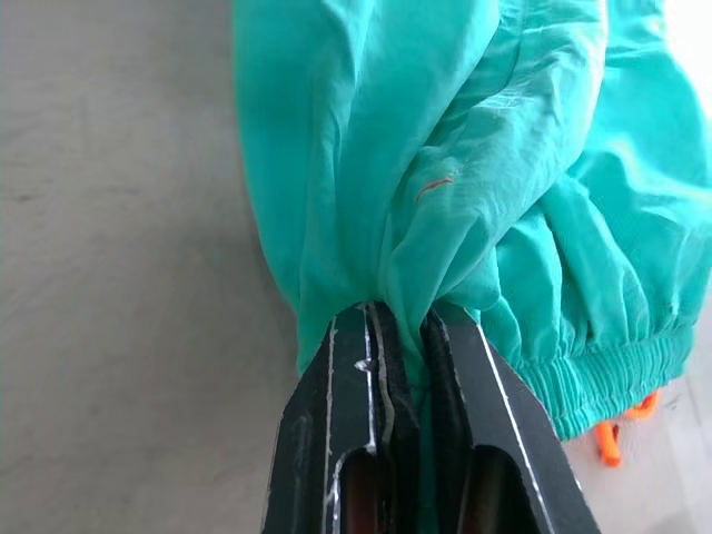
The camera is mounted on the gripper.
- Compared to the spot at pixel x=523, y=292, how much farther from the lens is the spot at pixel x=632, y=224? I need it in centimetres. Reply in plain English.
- Along the optical axis, the spot at pixel x=632, y=224 is offset behind the spot at pixel x=523, y=292 by 2.2 centimeters.
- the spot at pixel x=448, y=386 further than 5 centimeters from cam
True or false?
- True.
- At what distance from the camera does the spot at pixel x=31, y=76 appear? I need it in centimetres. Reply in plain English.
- Seen from the camera, the spot at pixel x=31, y=76 lies at a depth of 12.1 centimeters.
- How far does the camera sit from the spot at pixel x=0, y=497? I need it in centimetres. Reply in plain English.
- The distance between the lens and the spot at pixel x=0, y=497 is 9.9 centimeters.
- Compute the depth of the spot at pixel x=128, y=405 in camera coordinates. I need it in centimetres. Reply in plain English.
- The depth of the spot at pixel x=128, y=405 is 11.3 centimeters.
